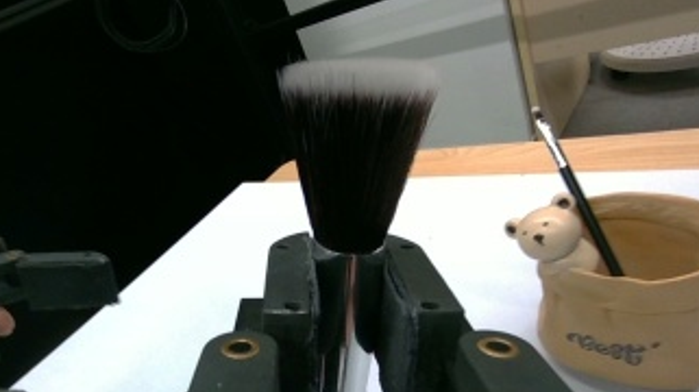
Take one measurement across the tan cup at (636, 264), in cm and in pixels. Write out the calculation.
Actual size ≈ 9.4 cm
Edge pixels: (625, 384), (643, 195)
Size in pixels = √((643 - 625)² + (384 - 195)²) = 190 px
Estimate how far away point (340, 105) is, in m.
0.070
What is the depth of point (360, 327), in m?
0.090
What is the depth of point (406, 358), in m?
0.077
